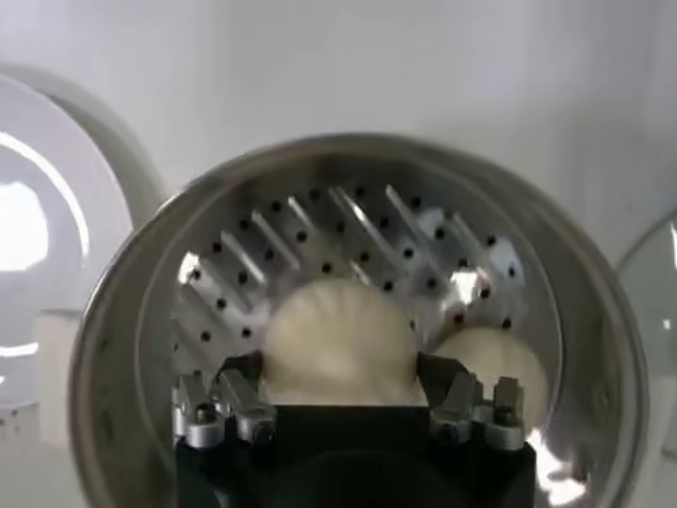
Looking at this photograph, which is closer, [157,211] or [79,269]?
[157,211]

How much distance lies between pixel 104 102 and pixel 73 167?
65mm

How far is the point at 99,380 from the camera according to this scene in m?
0.246

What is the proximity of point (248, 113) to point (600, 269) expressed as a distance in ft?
1.018

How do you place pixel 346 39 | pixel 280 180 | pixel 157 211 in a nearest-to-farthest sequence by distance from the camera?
pixel 157 211 → pixel 280 180 → pixel 346 39

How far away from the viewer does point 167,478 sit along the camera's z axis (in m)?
0.298

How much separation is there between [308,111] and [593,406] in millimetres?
315

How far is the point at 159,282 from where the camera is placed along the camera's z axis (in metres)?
0.283

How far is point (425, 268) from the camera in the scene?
0.952 feet

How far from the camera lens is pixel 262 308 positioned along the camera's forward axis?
0.956 feet

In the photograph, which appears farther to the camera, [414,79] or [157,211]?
[414,79]

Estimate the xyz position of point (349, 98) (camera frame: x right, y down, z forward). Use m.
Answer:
(0.009, -0.140, 0.409)

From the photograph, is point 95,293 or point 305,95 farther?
point 305,95

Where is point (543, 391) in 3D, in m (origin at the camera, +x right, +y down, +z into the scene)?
(0.127, 0.085, 0.284)

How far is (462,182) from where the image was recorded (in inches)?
10.97

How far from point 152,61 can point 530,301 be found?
1.205 ft

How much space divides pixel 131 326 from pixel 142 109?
0.725ft

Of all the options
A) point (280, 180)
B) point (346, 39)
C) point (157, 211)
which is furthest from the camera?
point (346, 39)

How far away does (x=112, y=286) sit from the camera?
0.218 metres

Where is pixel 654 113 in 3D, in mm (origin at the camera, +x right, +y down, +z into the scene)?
(288, -128, 423)

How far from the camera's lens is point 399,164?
277mm

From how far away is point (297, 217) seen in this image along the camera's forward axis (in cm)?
28.2

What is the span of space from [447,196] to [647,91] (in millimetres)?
276
